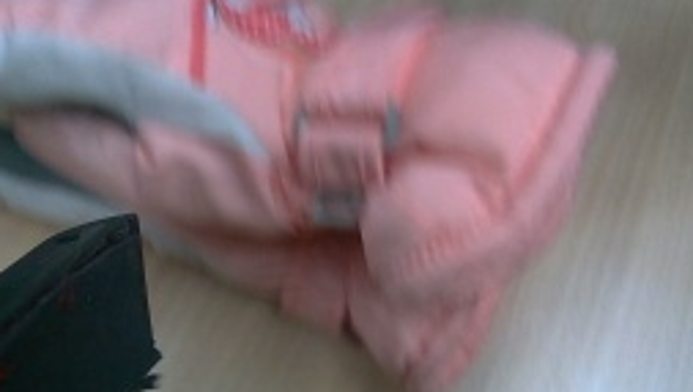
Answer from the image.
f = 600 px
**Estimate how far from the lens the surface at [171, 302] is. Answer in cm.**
about 21.0 centimetres

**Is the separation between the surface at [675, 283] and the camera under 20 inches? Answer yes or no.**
yes

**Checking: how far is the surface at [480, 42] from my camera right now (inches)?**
about 5.8 inches

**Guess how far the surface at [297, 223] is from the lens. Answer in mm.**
about 155 millimetres

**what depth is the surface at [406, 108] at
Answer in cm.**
about 13.8 centimetres

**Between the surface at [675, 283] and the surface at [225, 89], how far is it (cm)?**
about 18.3 centimetres

